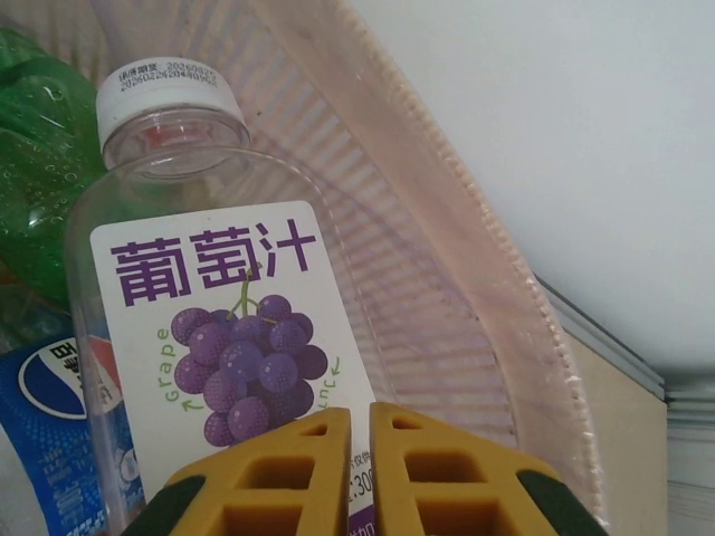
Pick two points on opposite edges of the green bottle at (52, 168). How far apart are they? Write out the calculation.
Real size ≈ 8.1 cm
Endpoints: (52, 57), (52, 300)
Apparent size = 300 − 57 = 243 px
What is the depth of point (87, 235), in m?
0.092
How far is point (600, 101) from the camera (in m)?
0.417
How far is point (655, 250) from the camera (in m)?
0.561
